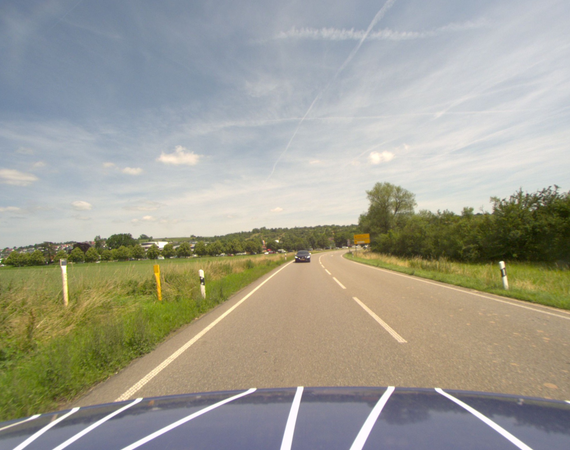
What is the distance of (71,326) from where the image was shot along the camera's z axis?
16.8 feet

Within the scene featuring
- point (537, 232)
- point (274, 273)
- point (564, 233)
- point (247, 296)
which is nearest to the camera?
point (247, 296)

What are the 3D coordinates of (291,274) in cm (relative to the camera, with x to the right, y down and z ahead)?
(44, 329, 1730)

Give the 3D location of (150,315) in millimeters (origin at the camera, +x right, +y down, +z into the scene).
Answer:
(-3049, 2088, 6139)

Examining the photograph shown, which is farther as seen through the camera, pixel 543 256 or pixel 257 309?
pixel 543 256

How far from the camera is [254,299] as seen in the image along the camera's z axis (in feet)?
30.1

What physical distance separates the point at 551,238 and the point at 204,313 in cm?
2746

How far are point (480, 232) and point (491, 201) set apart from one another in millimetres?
3372

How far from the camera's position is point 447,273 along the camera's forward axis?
1333 centimetres

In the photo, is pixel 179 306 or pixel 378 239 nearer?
pixel 179 306

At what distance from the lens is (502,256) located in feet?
76.2

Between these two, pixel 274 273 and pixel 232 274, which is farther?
pixel 274 273

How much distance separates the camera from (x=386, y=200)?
55.7 metres

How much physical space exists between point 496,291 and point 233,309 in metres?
8.09

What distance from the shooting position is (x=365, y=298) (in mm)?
8319

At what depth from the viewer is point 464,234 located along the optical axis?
29519 millimetres

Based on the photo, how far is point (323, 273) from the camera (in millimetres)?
17674

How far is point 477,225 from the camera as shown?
28.0m

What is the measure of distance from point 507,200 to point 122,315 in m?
31.4

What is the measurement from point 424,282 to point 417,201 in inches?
1998

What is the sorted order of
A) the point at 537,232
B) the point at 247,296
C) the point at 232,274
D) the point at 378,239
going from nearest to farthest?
the point at 247,296 < the point at 232,274 < the point at 537,232 < the point at 378,239

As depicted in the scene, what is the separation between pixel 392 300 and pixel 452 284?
152 inches

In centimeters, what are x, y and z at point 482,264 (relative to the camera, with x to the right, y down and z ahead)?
(1887, 378, 2421)
